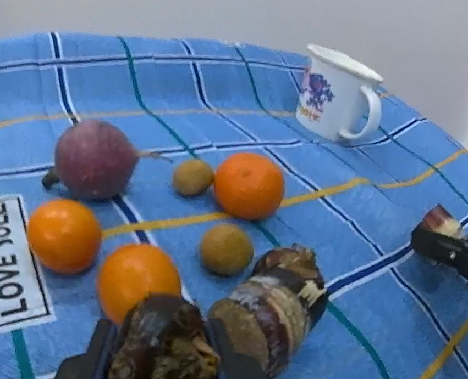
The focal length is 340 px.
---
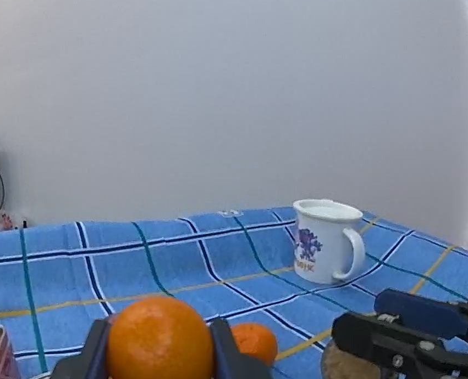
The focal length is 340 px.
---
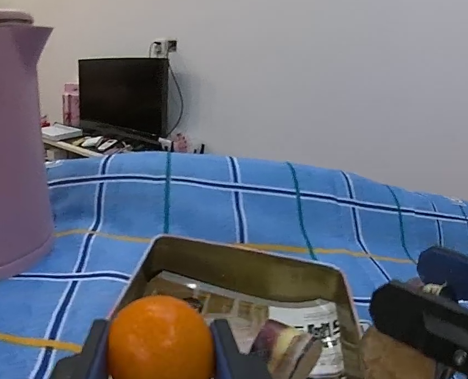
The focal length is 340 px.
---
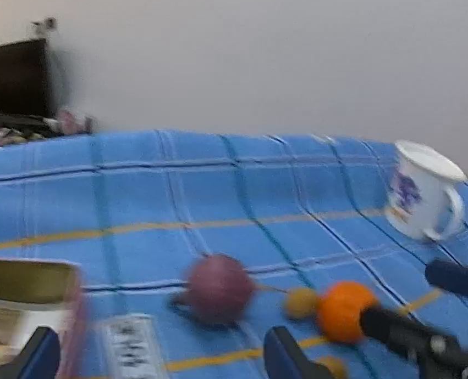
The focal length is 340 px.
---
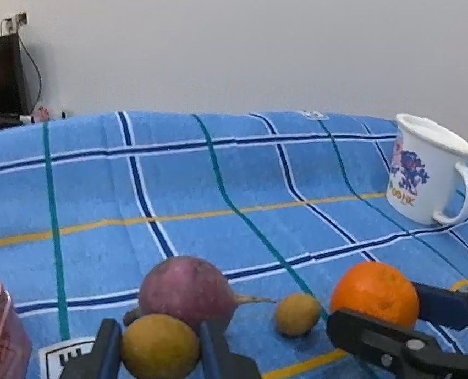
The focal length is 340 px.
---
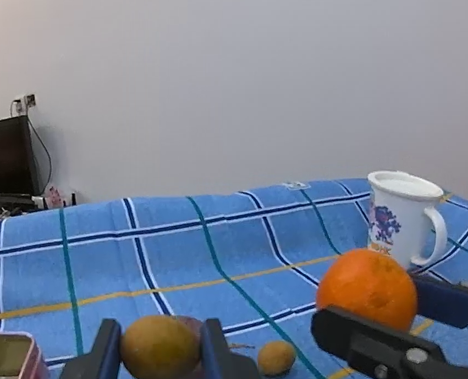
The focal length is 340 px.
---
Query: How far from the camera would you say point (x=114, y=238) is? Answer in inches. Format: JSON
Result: {"value_in": 13.5}
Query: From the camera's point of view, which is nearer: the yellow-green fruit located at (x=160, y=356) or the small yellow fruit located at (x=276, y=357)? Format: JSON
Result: {"value": "yellow-green fruit"}
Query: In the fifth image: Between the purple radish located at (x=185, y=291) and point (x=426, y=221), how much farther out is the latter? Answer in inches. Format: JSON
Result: {"value_in": 7.3}
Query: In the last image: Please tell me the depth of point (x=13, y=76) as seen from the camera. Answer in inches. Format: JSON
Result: {"value_in": 60.9}
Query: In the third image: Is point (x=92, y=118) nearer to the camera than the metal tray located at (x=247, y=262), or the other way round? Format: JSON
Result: {"value": "metal tray located at (x=247, y=262)"}
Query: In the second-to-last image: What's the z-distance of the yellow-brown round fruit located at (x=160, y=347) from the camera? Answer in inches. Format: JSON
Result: {"value_in": 3.9}
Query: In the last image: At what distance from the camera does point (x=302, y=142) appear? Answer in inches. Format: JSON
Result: {"value_in": 51.5}
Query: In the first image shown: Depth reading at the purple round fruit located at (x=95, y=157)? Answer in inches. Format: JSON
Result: {"value_in": 6.7}
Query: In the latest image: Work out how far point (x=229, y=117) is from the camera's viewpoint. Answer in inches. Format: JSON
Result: {"value_in": 53.3}
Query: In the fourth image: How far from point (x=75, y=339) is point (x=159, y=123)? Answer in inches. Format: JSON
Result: {"value_in": 56.8}
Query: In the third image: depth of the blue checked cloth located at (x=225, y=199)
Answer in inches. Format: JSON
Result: {"value_in": 14.9}
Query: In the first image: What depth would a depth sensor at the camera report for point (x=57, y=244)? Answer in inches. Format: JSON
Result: {"value_in": 5.2}
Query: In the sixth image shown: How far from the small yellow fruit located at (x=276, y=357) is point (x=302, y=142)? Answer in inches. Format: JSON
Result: {"value_in": 46.0}
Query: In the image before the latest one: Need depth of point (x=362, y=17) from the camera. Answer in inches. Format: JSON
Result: {"value_in": 41.3}
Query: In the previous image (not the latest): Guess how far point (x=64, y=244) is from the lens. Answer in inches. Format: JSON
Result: {"value_in": 9.0}
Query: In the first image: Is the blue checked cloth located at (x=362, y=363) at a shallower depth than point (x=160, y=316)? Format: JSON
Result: {"value": false}
